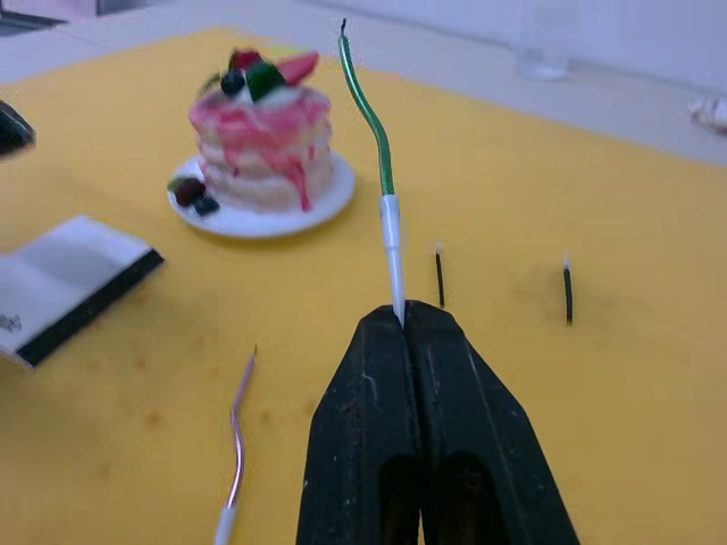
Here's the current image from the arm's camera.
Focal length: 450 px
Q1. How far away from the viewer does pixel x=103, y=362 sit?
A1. 20.1 centimetres

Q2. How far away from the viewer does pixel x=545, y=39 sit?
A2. 54.3 centimetres

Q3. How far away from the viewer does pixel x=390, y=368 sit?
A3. 7.0 centimetres

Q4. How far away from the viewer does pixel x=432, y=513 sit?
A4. 6.2 centimetres

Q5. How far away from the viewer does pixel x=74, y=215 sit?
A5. 28.0 centimetres

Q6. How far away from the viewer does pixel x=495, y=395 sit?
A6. 6.7 centimetres

